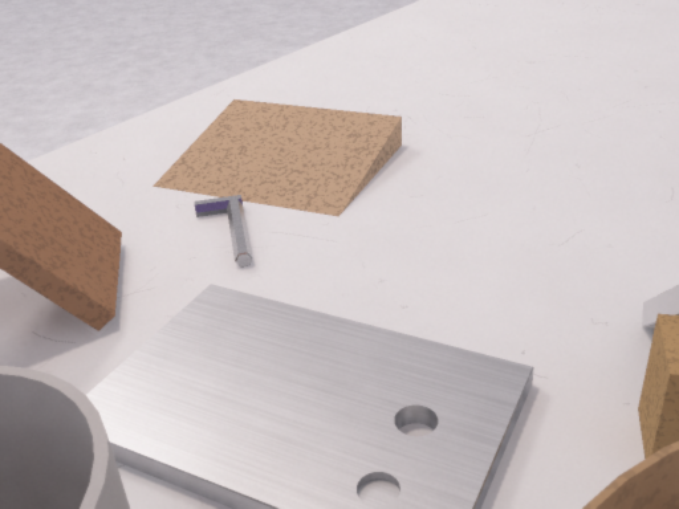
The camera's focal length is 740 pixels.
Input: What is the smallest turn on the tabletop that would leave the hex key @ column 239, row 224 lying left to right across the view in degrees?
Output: 79
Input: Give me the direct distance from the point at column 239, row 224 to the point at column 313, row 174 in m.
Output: 0.07
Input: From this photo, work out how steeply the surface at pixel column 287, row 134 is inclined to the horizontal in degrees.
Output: 11
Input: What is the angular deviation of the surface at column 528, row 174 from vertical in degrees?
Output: 90
